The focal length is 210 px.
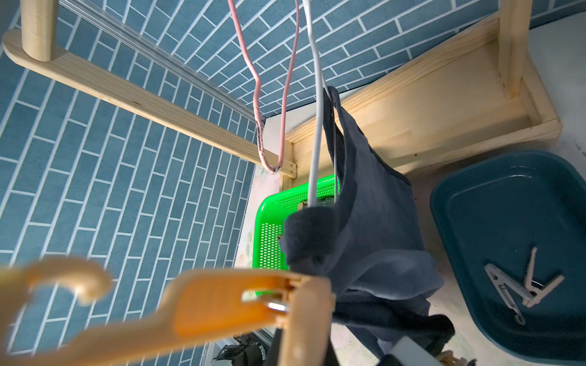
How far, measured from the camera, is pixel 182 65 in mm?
694

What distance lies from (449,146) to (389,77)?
20.6 cm

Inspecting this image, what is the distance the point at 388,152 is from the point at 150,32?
2.389 feet

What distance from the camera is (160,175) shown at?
0.678m

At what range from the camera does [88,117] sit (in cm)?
55.2

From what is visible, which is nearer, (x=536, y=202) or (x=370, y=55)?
(x=536, y=202)

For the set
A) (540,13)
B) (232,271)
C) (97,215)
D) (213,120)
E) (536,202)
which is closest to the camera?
(232,271)

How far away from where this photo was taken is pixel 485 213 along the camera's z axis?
1.144 ft

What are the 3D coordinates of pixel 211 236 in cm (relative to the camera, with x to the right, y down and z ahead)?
(-32.8, 17.0, 80.8)

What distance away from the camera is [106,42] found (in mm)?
572

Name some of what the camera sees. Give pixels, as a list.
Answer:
- blurry clothespin (222, 300)

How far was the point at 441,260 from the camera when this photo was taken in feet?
1.240

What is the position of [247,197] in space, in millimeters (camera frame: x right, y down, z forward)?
(-216, 32, 922)

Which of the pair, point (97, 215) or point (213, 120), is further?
point (213, 120)

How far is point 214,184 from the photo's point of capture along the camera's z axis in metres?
0.812

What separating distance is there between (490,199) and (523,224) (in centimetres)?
5.0

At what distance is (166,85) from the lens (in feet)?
2.249

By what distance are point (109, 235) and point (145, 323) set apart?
0.716 meters
